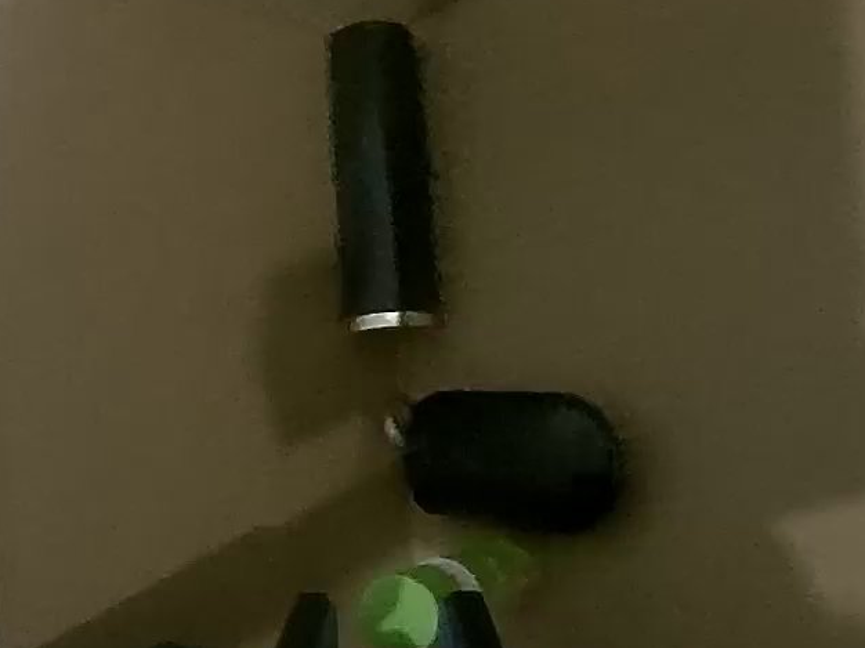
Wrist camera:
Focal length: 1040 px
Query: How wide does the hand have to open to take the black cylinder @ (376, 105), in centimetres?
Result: 2.3 centimetres
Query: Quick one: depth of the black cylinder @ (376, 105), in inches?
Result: 9.6 inches
